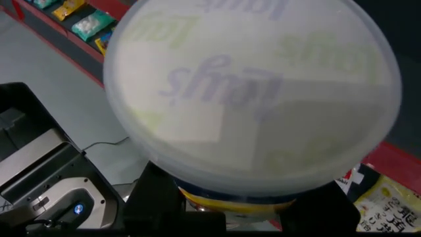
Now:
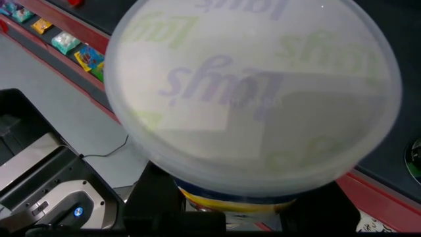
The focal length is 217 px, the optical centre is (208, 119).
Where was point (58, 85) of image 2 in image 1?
[71, 73]
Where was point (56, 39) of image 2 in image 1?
[76, 26]
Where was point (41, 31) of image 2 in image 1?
[61, 18]
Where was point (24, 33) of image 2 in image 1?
[45, 20]
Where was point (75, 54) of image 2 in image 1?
[96, 40]
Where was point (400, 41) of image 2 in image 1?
out of view
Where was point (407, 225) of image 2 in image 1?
out of view
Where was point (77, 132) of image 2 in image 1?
[88, 120]
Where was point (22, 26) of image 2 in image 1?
[43, 13]
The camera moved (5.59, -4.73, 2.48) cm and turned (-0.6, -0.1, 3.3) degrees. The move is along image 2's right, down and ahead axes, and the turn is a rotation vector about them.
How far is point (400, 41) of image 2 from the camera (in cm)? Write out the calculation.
Same point in image 1: out of view, so can't triangulate
Depth ~ 30.2 cm
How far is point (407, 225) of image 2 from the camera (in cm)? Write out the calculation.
Same point in image 1: out of view, so can't triangulate
Depth ~ 22.4 cm
